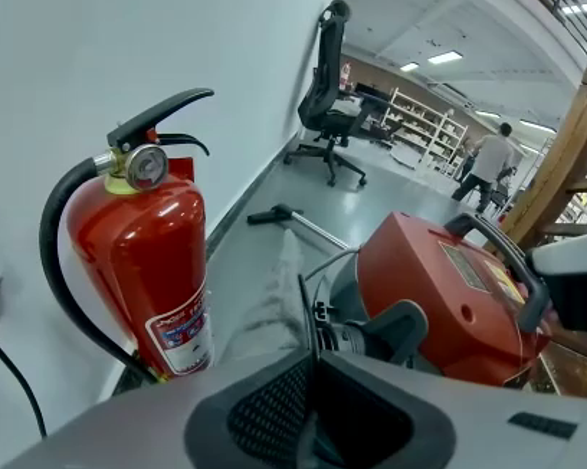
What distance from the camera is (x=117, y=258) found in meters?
0.147

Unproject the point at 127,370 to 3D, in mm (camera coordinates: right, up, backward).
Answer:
(-272, -212, -268)

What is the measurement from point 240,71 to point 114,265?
1.750ft

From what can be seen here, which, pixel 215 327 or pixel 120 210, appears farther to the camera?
pixel 215 327

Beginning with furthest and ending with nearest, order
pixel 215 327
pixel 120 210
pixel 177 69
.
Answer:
pixel 215 327 → pixel 177 69 → pixel 120 210

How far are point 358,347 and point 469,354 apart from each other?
7.4 cm

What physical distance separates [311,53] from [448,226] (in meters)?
1.676

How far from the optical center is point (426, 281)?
130mm

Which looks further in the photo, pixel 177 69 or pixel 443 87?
pixel 443 87

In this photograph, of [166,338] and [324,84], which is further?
[324,84]

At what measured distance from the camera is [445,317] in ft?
0.365

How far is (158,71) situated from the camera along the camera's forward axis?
0.229 metres

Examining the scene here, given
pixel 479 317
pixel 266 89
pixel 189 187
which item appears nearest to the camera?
pixel 479 317

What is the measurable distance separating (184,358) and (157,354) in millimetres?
38

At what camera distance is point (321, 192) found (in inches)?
51.51

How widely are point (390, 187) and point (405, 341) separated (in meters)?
2.041

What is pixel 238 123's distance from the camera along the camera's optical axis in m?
0.582

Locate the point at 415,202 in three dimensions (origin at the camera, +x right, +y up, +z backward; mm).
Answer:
(1105, 309, -1799)

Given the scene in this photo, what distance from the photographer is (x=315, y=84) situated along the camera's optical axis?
4.061 feet

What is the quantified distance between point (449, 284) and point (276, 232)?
73.2cm

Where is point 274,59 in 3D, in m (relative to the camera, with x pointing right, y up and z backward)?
(-0.078, 0.613, -0.652)

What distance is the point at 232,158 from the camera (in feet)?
2.070

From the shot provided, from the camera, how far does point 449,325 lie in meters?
0.108
